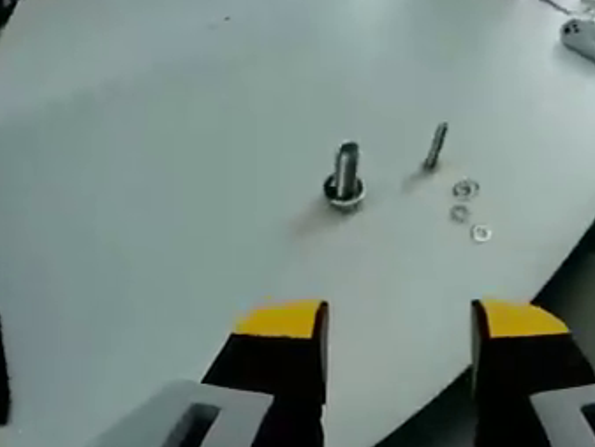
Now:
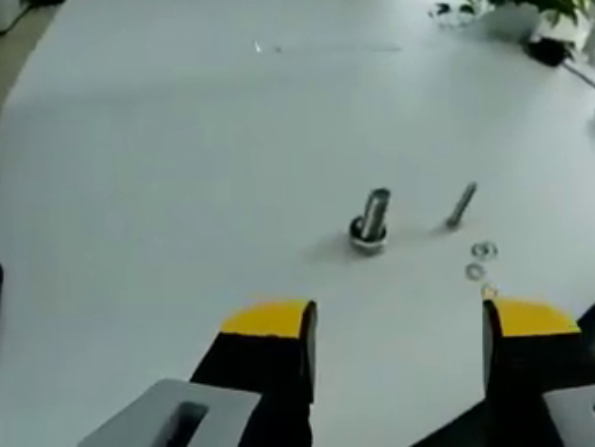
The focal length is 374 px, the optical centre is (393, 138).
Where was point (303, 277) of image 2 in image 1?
[289, 250]
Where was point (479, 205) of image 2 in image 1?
[454, 143]
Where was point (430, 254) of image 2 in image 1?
[410, 202]
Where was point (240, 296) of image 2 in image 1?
[230, 282]
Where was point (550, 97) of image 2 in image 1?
[512, 23]
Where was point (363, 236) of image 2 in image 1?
[339, 195]
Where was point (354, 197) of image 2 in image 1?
[326, 157]
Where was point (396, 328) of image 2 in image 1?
[391, 285]
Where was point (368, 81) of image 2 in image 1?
[323, 34]
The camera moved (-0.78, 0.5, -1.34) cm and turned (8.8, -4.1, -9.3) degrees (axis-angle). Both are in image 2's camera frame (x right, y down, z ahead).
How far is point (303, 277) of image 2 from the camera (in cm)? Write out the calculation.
Match in image 1: (289, 250)
Lens distortion: too large to triangulate
Depth by eye: about 29.6 cm
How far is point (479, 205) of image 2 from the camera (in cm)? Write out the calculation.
Match in image 1: (454, 143)
Lens distortion: small
With the camera's turn undone = (454, 143) rotated by (-8.8, 4.1, 9.3) degrees = (477, 214)
Parallax in y = 214 - 205 = 9 px, too small to triangulate
Depth by eye: about 42.4 cm
